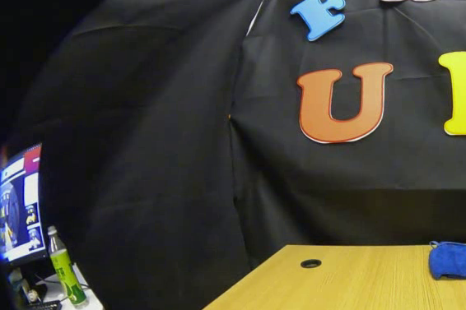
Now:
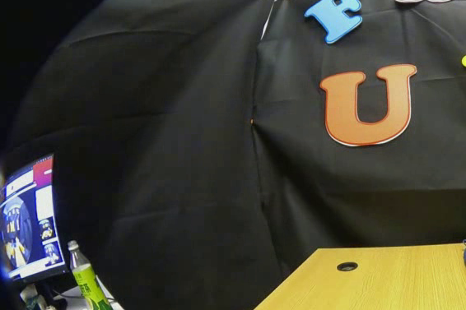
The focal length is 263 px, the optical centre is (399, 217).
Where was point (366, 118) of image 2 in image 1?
[339, 116]
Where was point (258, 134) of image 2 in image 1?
[234, 129]
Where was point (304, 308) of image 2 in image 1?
[260, 303]
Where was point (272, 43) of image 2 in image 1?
[256, 39]
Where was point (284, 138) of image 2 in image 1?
[259, 134]
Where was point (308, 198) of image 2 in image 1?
[279, 194]
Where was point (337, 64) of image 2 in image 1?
[315, 61]
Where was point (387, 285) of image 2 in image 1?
[347, 284]
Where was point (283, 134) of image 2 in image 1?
[259, 130]
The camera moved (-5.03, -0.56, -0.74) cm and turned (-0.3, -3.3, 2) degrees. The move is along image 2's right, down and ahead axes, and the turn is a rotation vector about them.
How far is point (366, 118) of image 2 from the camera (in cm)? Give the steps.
Match in image 1: (339, 116)
Lens distortion: too large to triangulate
Depth by eye ≈ 74.2 cm
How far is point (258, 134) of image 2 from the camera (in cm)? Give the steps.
Match in image 1: (234, 129)
Lens distortion: too large to triangulate
Depth by eye ≈ 79.3 cm
